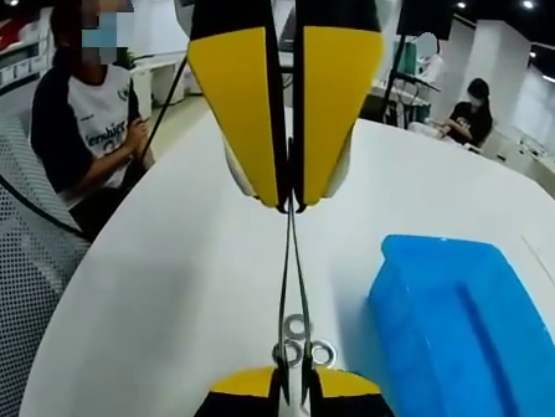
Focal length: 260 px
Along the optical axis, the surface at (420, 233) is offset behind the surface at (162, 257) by 5.9 cm.
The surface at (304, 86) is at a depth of 5.7 cm.
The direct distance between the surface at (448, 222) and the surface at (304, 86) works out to 31.1 cm.
